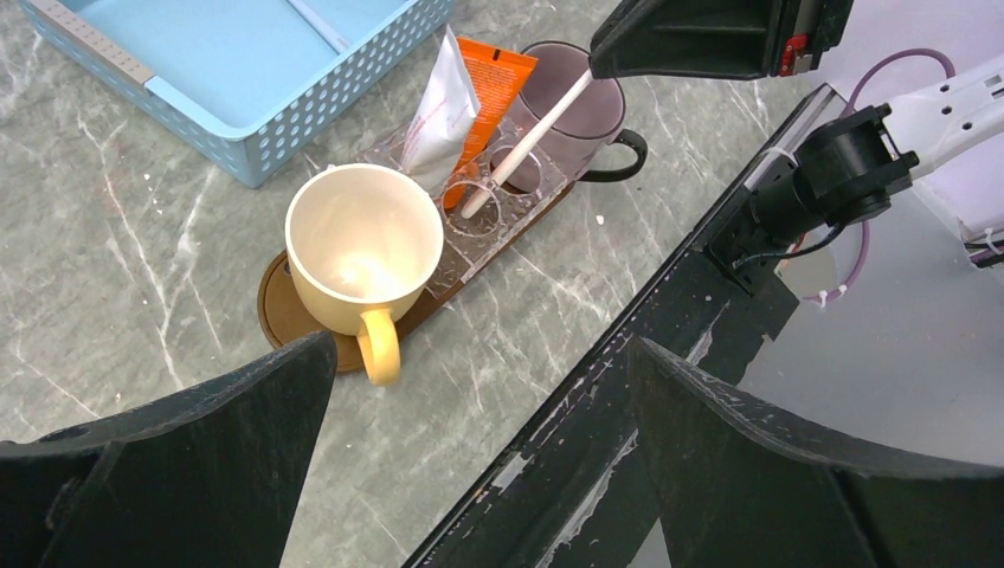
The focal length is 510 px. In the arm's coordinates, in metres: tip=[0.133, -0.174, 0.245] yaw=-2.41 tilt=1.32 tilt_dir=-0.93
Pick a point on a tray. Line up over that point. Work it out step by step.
Tray: at (284, 314)
Where the gripper would land: (379, 440)
Gap right in the picture ≈ -0.073 m
Gap up in the picture ≈ 0.073 m
Picture right, in the arm's axes = (cos(yaw), sin(yaw)) = (cos(-2.41), sin(-2.41)) = (-0.744, -0.668)
Picture up, in the arm's axes = (-sin(yaw), cos(yaw)) = (0.668, -0.744)
Move = gap right × picture right + gap up × picture up = -0.073 × (-0.744, -0.668) + 0.073 × (0.668, -0.744) = (0.103, -0.006) m
Target = tip + move = (0.133, -0.174) + (0.103, -0.006) = (0.236, -0.180) m
Distance to move = √(0.103² + (-0.006)²) = 0.103 m
Lined up to begin with (within 0.02 m)? 0.103 ≥ 0.02, so no
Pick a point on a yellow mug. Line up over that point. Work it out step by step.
Yellow mug: at (355, 237)
Where the gripper would land: (379, 440)
Gap right in the picture ≈ -0.035 m
Gap up in the picture ≈ 0.119 m
Picture right, in the arm's axes = (cos(yaw), sin(yaw)) = (cos(-2.41), sin(-2.41)) = (-0.744, -0.668)
Picture up, in the arm's axes = (-sin(yaw), cos(yaw)) = (0.668, -0.744)
Move = gap right × picture right + gap up × picture up = -0.035 × (-0.744, -0.668) + 0.119 × (0.668, -0.744) = (0.106, -0.065) m
Target = tip + move = (0.133, -0.174) + (0.106, -0.065) = (0.239, -0.239) m
Distance to move = √(0.106² + (-0.065)²) = 0.124 m
Lined up to begin with (within 0.02 m)? 0.124 ≥ 0.02, so no
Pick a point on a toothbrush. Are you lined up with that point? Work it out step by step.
Toothbrush: at (527, 142)
Where the gripper would land: (379, 440)
Gap right in the picture ≈ 0.054 m
Gap up in the picture ≈ 0.162 m
Picture right, in the arm's axes = (cos(yaw), sin(yaw)) = (cos(-2.41), sin(-2.41)) = (-0.744, -0.668)
Picture up, in the arm's axes = (-sin(yaw), cos(yaw)) = (0.668, -0.744)
Move = gap right × picture right + gap up × picture up = 0.054 × (-0.744, -0.668) + 0.162 × (0.668, -0.744) = (0.068, -0.157) m
Target = tip + move = (0.133, -0.174) + (0.068, -0.157) = (0.201, -0.331) m
Distance to move = √(0.068² + (-0.157)²) = 0.171 m
Lined up (within 0.02 m)? 0.171 ≥ 0.02, so no
